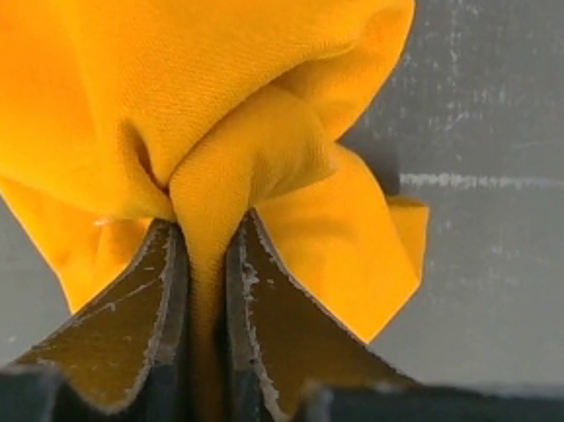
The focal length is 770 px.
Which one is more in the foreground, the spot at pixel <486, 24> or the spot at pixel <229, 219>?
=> The spot at pixel <229, 219>.
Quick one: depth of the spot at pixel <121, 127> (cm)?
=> 13.8 centimetres.
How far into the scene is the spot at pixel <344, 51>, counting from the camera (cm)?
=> 15.9 centimetres.
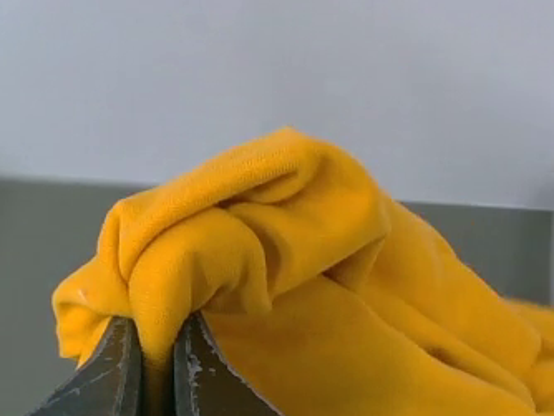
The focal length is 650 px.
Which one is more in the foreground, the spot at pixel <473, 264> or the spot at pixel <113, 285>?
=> The spot at pixel <113, 285>.
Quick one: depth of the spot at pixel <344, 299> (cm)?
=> 16.2 centimetres.
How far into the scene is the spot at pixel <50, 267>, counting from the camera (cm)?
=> 71.4 centimetres.
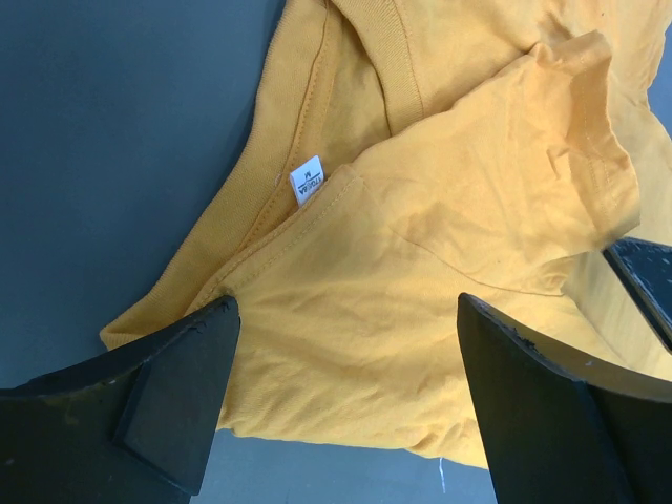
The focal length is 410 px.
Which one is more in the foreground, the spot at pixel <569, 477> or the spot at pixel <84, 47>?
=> The spot at pixel <569, 477>.
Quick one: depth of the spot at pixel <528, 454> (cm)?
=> 8.9 centimetres.
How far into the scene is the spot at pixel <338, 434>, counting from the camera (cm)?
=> 18.5 centimetres.
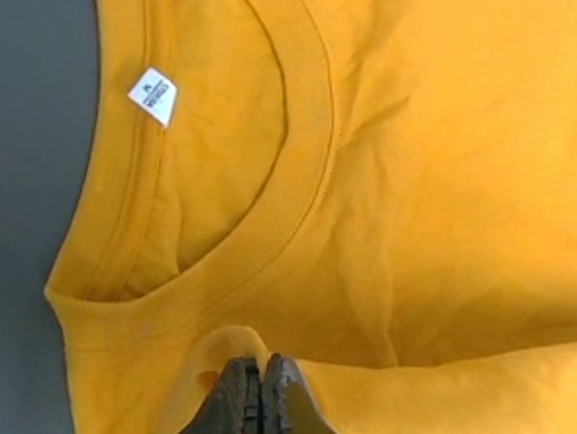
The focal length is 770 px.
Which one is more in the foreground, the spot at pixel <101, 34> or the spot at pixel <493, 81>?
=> The spot at pixel <101, 34>.
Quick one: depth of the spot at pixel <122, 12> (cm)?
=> 28.2 centimetres.
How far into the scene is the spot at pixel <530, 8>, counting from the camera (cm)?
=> 35.5 centimetres.
